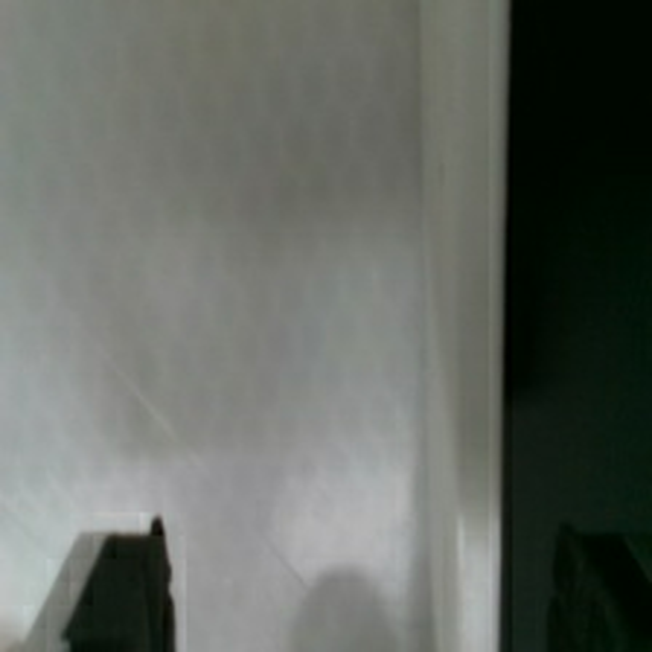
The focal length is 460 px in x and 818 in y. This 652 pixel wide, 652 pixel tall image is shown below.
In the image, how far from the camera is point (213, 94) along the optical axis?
86 mm

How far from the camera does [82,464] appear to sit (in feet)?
0.329

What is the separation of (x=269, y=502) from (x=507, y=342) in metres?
0.055

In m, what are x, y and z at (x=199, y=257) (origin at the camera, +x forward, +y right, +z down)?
(0.091, -0.026, -0.007)

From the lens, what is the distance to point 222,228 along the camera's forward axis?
0.296 ft

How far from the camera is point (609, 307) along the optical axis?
9.6 cm

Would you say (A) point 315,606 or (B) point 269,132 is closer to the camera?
(B) point 269,132

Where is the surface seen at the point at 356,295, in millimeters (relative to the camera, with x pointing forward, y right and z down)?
(93, 5, -3)

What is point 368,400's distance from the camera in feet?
0.320

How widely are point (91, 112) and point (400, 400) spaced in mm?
68

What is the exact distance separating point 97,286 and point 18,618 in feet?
0.176

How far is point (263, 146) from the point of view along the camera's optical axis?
3.44 inches

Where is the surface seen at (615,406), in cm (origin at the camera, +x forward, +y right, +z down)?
(10.1, 6.2, 1.0)

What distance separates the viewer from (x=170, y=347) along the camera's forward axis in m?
0.095

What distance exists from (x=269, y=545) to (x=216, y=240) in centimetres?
4.1

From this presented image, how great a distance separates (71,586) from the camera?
0.234 feet

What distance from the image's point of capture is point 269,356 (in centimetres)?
9.5

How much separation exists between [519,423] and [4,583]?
0.119 meters

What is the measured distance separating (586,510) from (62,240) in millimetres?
117
